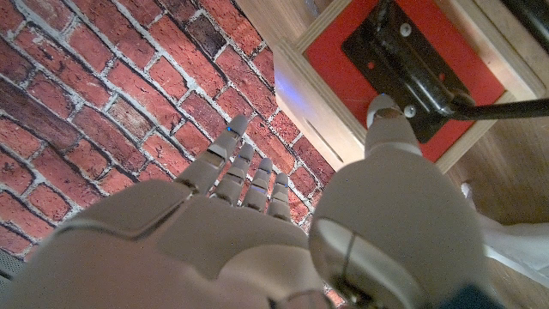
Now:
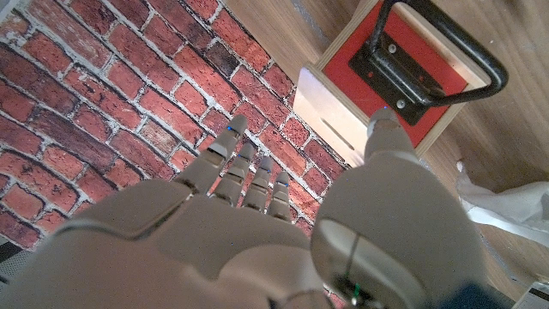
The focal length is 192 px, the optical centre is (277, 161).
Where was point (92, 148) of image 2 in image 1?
[51, 124]
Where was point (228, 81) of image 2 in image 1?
[212, 63]
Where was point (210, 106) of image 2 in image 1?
[190, 89]
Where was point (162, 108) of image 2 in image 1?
[135, 86]
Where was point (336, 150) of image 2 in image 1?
[325, 155]
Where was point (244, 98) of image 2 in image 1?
[229, 83]
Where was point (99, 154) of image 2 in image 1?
[59, 132]
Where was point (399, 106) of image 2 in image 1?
[407, 114]
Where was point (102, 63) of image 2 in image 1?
[62, 25]
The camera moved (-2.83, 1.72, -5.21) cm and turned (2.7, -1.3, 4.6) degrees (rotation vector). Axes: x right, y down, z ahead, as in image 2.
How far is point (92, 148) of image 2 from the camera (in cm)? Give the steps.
In image 1: (51, 124)
Lens distortion: small
With the camera's turn undone = (51, 124) rotated by (-2.7, 1.3, -4.6) degrees = (61, 152)
Shift in x = 61 - 92 = -31 px
Pixels from centre = 61 - 277 = -216 px
Depth = (focal length * move right - pixels from centre * move ahead) / shift = (192 * (-2.83) - (-216) * (-5.21)) / (-31) = (-543.36 - 1125.36) / (-31) = -1668.72 / (-31) = 53.8 cm
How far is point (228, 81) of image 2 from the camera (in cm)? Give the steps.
In image 1: (212, 63)
Lens distortion: small, but non-square pixels can throw off triangulation
Estimated depth ~ 54.3 cm
